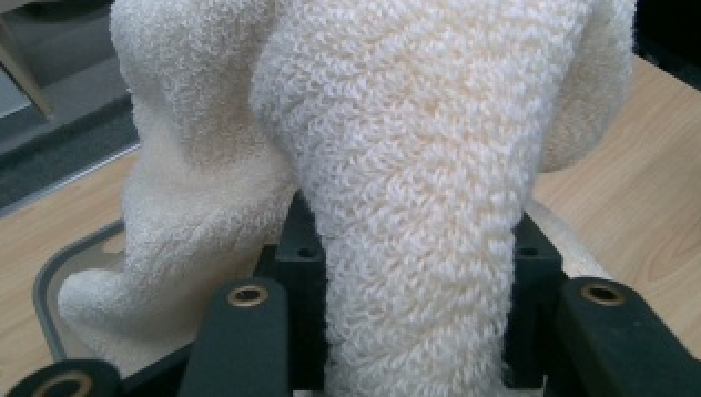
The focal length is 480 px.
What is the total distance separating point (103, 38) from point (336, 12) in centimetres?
185.6

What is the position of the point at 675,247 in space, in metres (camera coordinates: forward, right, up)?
(0.474, 0.321, -0.048)

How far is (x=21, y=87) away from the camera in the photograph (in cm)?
133.0

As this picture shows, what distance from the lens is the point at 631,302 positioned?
7.0cm

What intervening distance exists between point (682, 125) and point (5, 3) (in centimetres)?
148.9

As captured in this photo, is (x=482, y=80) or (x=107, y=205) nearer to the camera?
(x=482, y=80)

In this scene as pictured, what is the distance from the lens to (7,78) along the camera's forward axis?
1311 mm

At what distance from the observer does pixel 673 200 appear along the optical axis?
19.87 inches

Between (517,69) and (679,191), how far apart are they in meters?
0.541

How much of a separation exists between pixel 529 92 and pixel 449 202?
2.3 cm

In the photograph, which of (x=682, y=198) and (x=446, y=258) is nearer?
(x=446, y=258)

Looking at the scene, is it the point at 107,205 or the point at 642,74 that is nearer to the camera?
the point at 107,205

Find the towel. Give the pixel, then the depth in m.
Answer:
[411, 147], 0.075 m

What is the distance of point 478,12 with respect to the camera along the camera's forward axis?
7.7 cm

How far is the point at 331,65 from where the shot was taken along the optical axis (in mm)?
78

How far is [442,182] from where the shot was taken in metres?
0.074

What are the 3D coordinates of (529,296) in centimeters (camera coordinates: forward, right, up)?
(7.7, 2.9, -1.6)

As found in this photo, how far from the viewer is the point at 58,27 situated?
5.517ft
